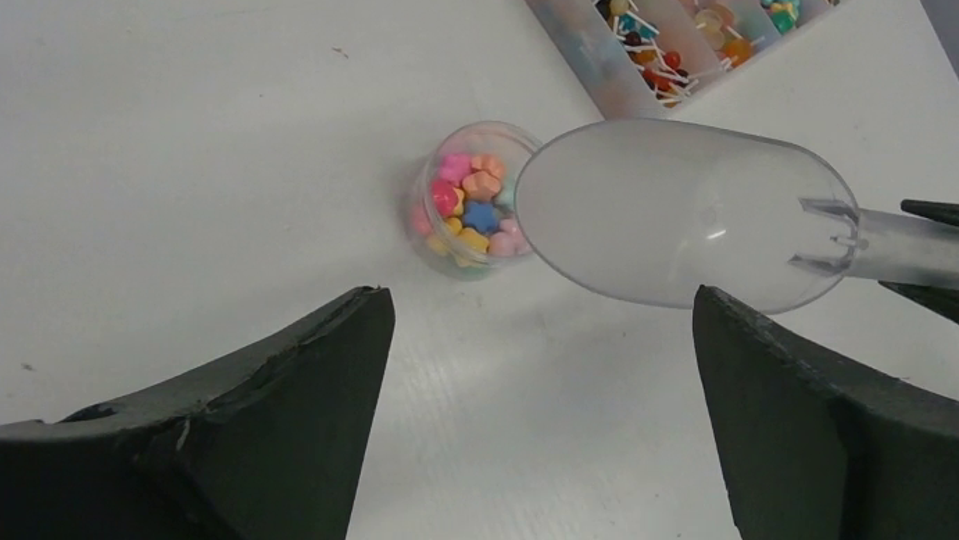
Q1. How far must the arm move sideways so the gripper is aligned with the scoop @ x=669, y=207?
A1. 40 millimetres to the right.

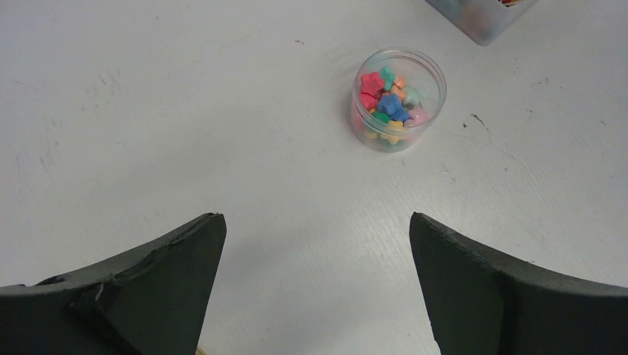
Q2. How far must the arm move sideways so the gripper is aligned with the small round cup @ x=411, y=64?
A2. 88 millimetres to the right.

